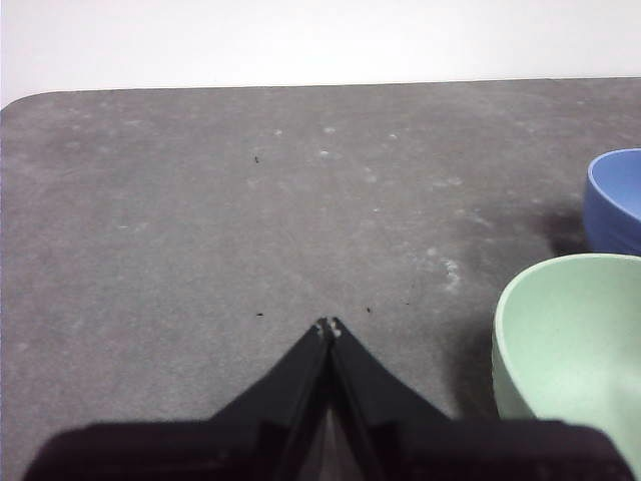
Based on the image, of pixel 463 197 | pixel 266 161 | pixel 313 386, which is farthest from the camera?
pixel 266 161

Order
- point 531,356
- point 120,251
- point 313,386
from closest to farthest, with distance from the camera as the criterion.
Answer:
point 313,386
point 531,356
point 120,251

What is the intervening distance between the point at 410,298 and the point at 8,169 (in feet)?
1.471

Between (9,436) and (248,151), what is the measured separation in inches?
14.75

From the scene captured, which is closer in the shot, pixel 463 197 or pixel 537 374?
pixel 537 374

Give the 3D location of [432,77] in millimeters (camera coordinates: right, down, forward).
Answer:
(184, -290, 808)

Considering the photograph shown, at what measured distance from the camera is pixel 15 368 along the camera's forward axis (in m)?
0.269

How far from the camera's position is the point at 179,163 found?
507mm

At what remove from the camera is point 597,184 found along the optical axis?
1.124ft

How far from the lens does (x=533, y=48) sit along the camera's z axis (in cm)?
80.4

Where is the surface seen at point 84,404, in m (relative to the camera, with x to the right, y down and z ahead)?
(-0.133, 0.089, 0.249)

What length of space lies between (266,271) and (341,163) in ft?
0.685

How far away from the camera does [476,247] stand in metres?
0.381

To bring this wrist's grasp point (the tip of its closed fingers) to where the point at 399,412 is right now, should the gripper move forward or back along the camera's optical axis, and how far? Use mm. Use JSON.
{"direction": "back", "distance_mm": 52}

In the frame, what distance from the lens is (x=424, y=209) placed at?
430mm

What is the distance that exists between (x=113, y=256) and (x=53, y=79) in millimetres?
512

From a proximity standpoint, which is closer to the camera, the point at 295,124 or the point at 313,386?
the point at 313,386

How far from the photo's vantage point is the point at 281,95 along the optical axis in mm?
725

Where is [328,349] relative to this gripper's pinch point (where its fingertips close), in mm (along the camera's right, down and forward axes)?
(0, -1, -22)

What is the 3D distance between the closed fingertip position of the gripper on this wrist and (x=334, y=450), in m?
0.123

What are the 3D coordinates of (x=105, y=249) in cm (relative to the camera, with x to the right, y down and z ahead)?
(-18.0, 0.6, 36.9)

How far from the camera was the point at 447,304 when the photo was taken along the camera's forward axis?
1.053 feet

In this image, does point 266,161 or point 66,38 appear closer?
point 266,161

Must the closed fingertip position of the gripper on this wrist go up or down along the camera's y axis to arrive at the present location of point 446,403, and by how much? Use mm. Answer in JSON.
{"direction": "down", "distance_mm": 63}

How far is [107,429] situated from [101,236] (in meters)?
0.365

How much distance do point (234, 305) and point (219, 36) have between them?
55.6 cm

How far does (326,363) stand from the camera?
111mm
